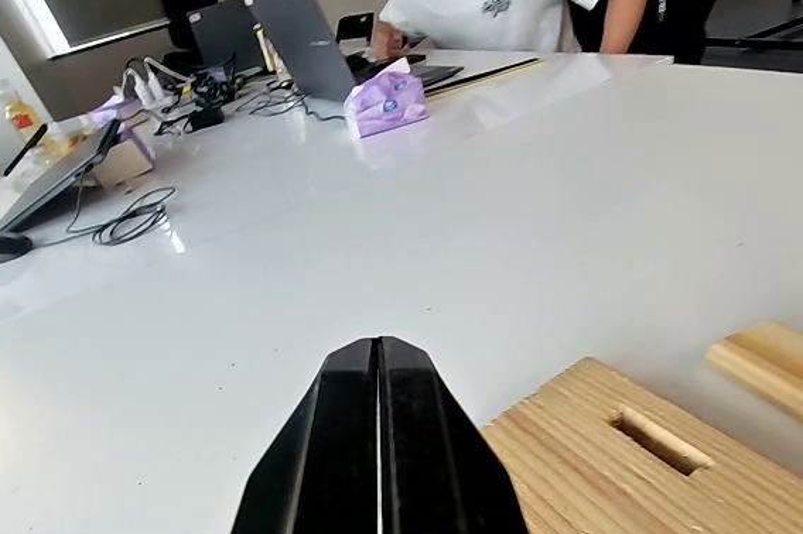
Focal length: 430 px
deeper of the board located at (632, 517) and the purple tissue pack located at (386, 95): the purple tissue pack
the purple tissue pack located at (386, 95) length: 0.12 m
